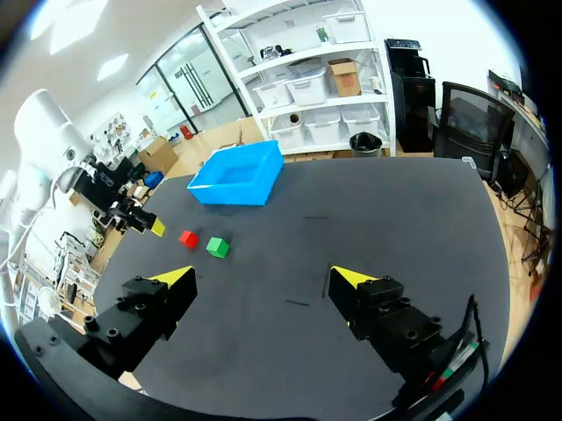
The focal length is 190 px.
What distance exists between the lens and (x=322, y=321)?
0.21 meters

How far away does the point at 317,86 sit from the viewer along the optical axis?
106.4cm

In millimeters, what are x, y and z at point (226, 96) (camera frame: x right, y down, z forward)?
(-872, -2167, 3198)

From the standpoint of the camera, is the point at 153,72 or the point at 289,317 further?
the point at 153,72

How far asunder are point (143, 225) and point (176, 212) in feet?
0.97

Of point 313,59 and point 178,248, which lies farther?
point 313,59

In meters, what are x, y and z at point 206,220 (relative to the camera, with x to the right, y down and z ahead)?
(-0.165, 0.041, 0.462)

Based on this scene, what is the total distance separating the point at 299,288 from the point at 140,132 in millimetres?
5792

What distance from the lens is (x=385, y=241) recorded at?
25.0 cm

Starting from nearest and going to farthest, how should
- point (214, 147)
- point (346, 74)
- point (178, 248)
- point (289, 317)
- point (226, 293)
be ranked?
point (289, 317) → point (226, 293) → point (178, 248) → point (346, 74) → point (214, 147)

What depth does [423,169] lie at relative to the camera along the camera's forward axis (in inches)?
11.64

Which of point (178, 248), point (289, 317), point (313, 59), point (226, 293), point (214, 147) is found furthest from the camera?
point (214, 147)

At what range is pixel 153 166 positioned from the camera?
2.99 meters

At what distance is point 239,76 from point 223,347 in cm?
162.6

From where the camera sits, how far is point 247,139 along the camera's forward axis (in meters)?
2.43

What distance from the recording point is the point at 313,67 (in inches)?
45.26

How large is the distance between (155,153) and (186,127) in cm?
115.1

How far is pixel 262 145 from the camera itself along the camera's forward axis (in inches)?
18.90

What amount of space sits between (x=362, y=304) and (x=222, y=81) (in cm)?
391.6

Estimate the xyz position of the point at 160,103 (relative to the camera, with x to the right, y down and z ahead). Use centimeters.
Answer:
(-274.2, -251.9, 351.8)

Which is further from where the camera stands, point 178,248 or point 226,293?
point 178,248

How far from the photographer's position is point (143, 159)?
10.022ft

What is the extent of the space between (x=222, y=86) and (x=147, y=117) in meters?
2.50
